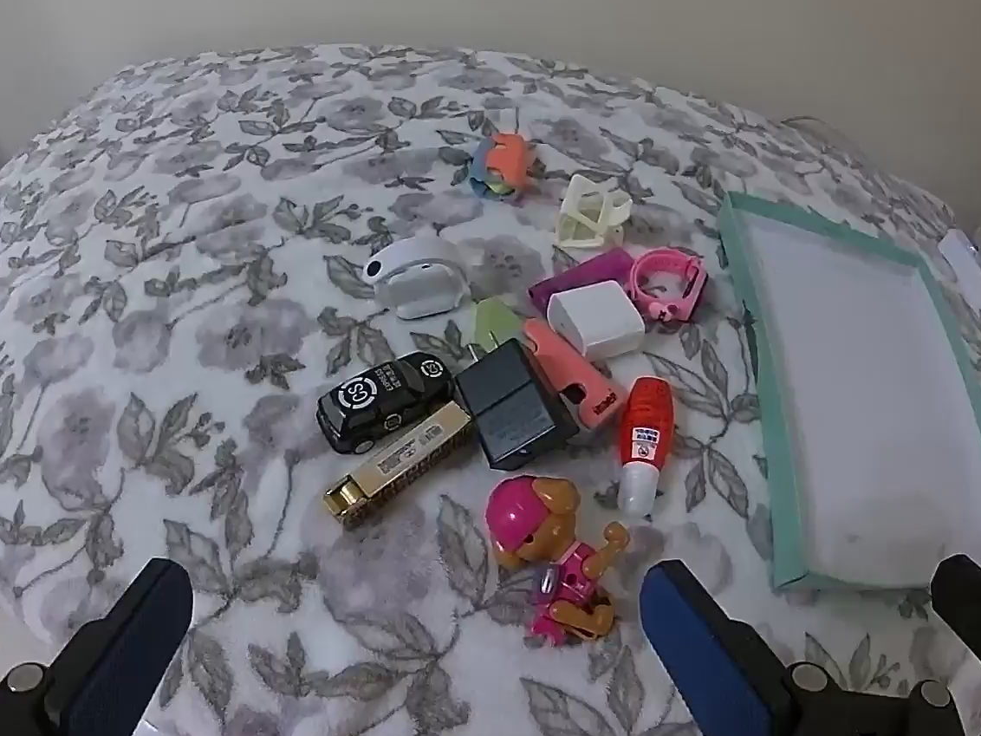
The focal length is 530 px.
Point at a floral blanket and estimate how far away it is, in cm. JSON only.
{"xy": [90, 385], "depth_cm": 31.1}
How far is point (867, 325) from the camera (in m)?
0.298
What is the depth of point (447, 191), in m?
0.383
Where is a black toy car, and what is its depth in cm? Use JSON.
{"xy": [393, 393], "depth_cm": 26.4}
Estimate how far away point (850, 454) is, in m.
0.249
